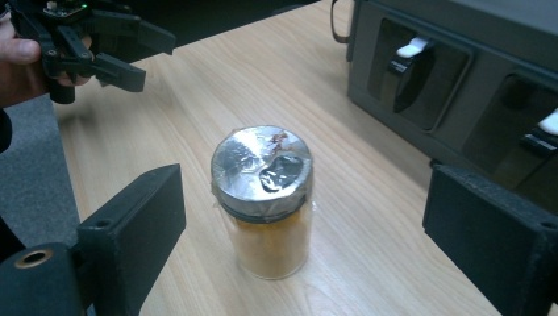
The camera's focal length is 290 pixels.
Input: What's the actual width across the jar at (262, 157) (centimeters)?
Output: 5.2 centimeters
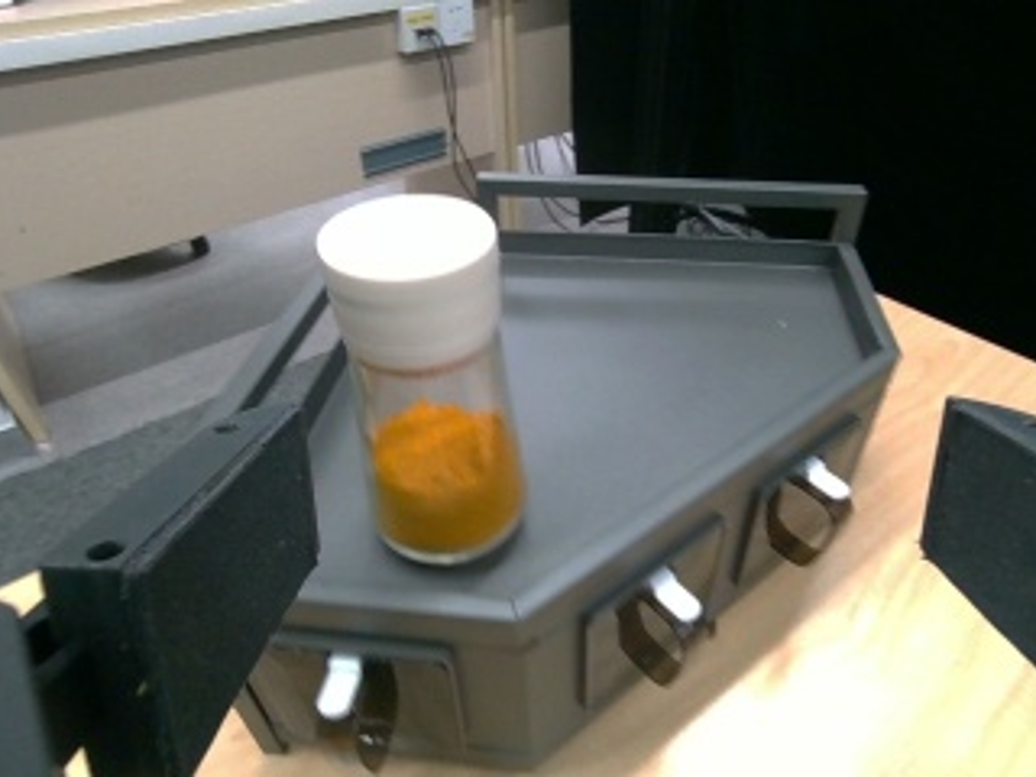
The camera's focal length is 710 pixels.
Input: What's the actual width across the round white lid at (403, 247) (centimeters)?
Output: 5.1 centimeters
